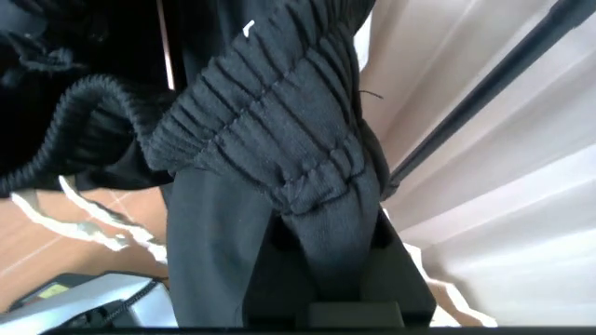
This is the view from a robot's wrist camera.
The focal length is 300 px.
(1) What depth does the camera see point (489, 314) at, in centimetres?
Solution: 105.4 cm
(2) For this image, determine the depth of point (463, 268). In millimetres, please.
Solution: 1039 mm
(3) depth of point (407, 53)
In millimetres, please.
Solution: 753 mm
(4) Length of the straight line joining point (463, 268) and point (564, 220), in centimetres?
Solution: 43.7 cm
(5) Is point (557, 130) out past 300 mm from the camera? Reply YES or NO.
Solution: YES
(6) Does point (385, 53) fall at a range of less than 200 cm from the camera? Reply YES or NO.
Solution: YES
